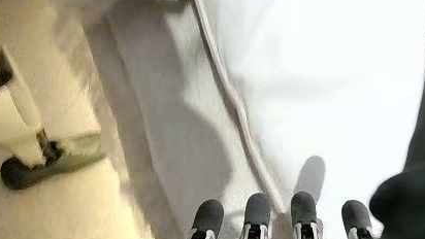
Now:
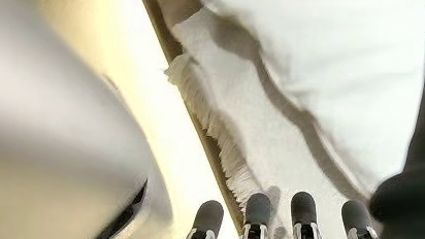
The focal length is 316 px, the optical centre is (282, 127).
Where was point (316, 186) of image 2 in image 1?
hidden
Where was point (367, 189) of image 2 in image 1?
out of view
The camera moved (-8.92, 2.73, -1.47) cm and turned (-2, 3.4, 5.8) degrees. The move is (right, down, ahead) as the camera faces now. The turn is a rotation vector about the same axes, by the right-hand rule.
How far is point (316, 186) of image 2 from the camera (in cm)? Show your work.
In image 1: hidden, so can't triangulate
Depth by eye ≈ 36.3 cm
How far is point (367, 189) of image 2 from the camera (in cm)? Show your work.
In image 1: out of view, so can't triangulate
Depth by eye ≈ 32.4 cm
